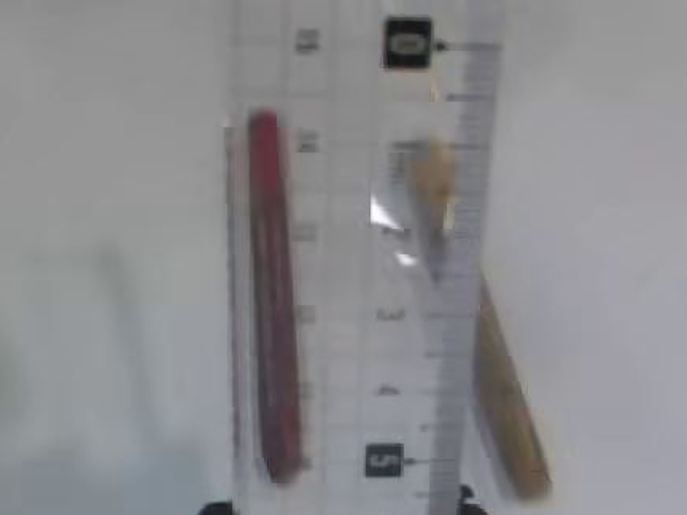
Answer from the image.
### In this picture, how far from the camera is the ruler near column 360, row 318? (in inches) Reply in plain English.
The ruler near column 360, row 318 appears at a camera distance of 4.0 in.

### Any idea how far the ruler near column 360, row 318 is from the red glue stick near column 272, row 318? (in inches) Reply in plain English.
distance from the ruler near column 360, row 318 to the red glue stick near column 272, row 318 is roughly 0.5 in

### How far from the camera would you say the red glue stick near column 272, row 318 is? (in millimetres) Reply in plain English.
The estimated depth of the red glue stick near column 272, row 318 from the camera is 104 mm.

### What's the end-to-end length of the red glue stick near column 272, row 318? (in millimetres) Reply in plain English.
End to end, the red glue stick near column 272, row 318 spans about 51 mm.

